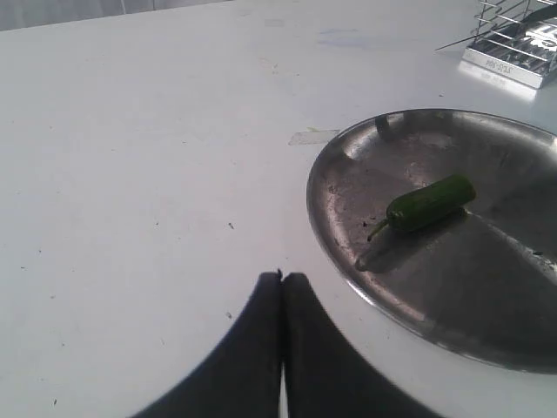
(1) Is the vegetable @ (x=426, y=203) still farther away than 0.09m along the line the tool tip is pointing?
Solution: yes
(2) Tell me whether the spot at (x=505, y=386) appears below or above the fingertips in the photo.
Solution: In the photo, the spot at (x=505, y=386) is below the fingertips.
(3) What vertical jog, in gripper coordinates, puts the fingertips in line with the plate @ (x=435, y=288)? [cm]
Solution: The gripper's vertical error to the plate @ (x=435, y=288), expressed in its own frame, is 7.8cm down.
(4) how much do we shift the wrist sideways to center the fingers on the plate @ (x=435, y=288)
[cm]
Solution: Maybe 9.6cm to the right.
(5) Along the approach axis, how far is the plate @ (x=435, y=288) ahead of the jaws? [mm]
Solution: Still 126mm.
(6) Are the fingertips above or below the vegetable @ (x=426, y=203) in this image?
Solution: In the image, the fingertips are below the vegetable @ (x=426, y=203).
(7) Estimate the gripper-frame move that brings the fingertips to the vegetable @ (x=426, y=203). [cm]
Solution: Move the gripper 10.2cm to the right, 4.1cm down and 17.5cm forward.
